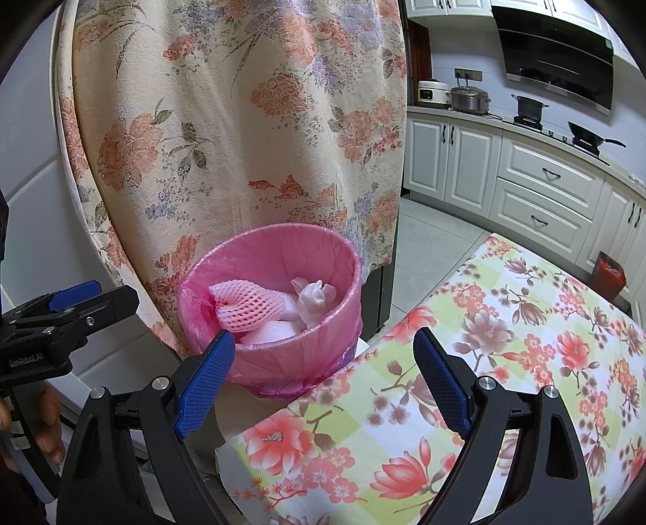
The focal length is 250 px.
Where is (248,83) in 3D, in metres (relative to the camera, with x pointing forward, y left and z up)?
(0.281, 0.112, 0.270)

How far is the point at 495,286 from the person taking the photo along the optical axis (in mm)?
336

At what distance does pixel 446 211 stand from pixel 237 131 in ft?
5.95

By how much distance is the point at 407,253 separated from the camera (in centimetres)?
144.1

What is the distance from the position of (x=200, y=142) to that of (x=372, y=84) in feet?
1.17

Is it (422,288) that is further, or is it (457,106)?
(457,106)

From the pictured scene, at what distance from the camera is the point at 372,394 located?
24.1 cm

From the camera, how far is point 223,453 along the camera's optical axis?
198 mm

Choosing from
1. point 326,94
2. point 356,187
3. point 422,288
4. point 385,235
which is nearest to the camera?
point 326,94

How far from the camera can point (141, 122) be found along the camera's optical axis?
0.20m

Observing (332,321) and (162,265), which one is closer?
(332,321)

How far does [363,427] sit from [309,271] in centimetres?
27.4

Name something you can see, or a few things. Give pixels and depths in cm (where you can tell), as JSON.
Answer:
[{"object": "floral cloth", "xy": [504, 355], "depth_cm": 24.2}, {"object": "small dark bin", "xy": [609, 275]}]

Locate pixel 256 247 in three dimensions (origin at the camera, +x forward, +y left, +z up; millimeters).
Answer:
(404, 114, 33)

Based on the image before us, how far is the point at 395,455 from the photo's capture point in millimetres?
183

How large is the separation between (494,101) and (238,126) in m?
2.11

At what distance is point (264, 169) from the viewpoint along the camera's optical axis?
0.37 meters

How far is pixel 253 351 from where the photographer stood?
0.21 meters
